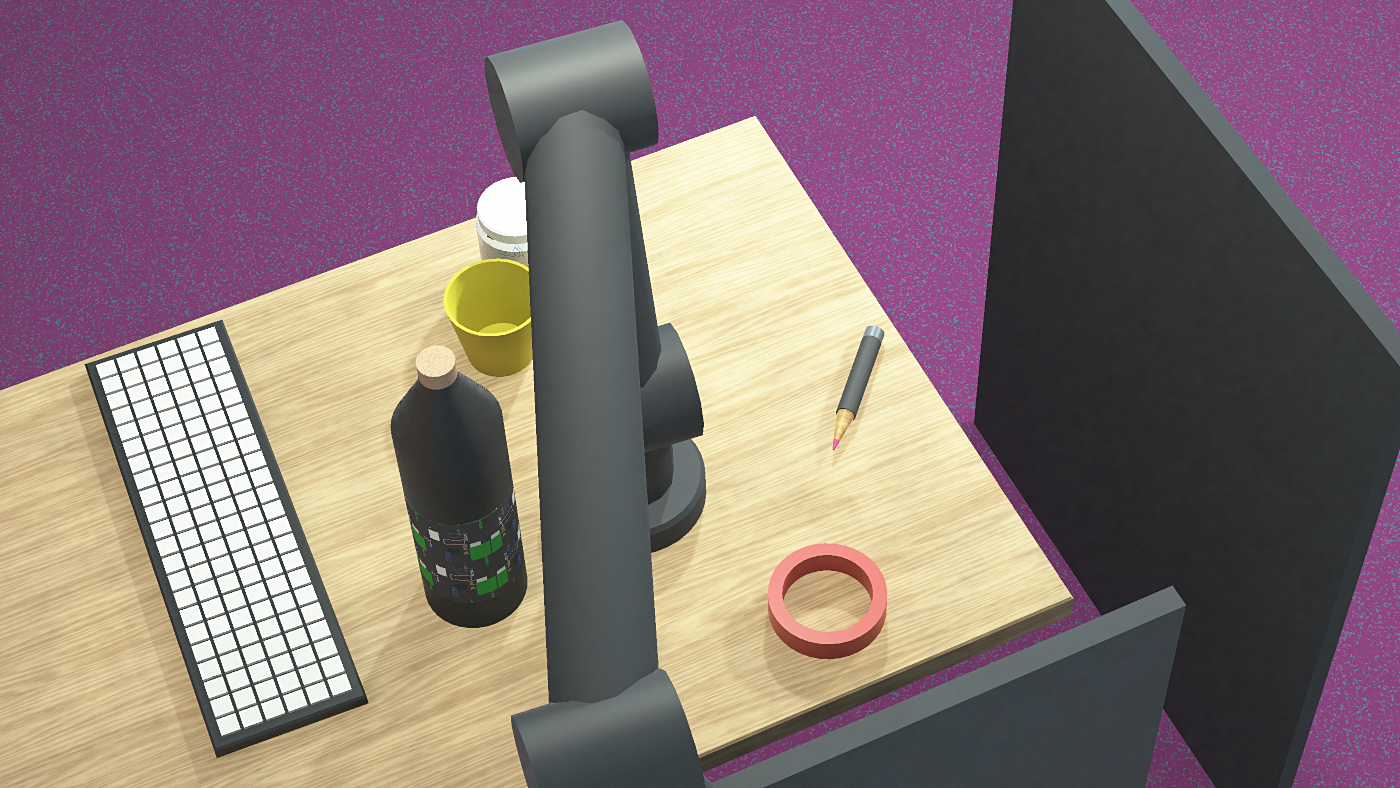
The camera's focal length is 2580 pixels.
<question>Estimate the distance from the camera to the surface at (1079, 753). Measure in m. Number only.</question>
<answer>2.10</answer>
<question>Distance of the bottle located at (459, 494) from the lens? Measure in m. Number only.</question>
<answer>2.02</answer>
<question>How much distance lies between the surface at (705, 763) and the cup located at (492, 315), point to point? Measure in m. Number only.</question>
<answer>0.49</answer>
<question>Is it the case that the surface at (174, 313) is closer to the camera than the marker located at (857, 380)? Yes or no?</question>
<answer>No.</answer>
